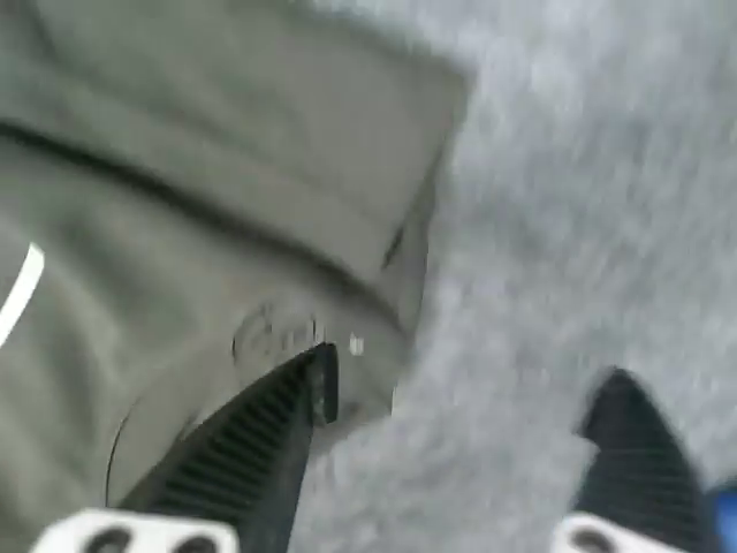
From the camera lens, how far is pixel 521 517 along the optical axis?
0.711ft

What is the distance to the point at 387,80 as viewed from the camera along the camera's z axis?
0.519 feet

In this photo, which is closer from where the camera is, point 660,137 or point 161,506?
point 161,506

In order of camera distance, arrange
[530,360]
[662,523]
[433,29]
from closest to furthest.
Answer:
[662,523]
[433,29]
[530,360]

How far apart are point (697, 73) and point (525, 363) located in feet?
0.348

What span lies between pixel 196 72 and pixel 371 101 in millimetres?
54

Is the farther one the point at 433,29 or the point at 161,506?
the point at 433,29

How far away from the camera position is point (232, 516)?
0.081 meters

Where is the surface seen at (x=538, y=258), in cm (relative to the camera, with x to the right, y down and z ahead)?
(5.8, -0.5, 17.5)

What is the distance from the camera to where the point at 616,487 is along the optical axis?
0.082 m

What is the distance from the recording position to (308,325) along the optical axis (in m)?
0.173

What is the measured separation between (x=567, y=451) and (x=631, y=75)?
0.450 feet

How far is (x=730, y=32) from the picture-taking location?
14.9 centimetres

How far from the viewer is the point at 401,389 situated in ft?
0.635

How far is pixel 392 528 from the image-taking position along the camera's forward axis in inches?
8.55

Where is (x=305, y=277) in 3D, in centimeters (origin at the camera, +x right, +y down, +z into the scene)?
(-1.9, 0.2, 16.9)

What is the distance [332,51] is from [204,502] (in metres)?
0.129

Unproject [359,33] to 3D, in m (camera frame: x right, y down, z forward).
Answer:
(-0.001, -0.070, 0.155)

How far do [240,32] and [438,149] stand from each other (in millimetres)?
70

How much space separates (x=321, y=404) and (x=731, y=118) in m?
0.149

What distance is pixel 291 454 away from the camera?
4.01 inches

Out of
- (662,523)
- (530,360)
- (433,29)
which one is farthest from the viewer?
(530,360)

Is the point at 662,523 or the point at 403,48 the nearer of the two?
the point at 662,523
